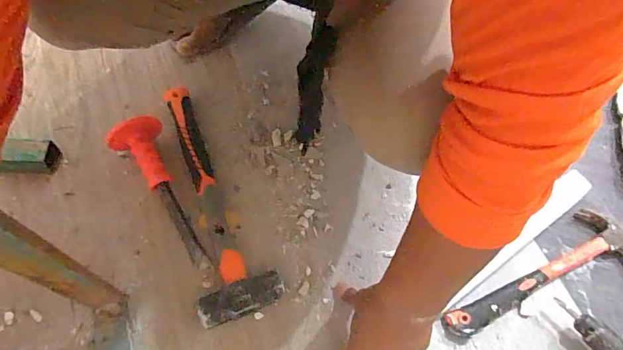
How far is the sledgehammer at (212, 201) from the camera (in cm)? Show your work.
Edge pixels: (165, 91), (270, 304)
True span across the view ≈ 33.4 cm
Span in pixels = sqrt((270 - 165)^2 + (304 - 91)^2) = 237 px
Focal length ≈ 420 px
Depth = focal length * true span / span in pixels = 420 * 33.4 / 237 = 59.2 cm
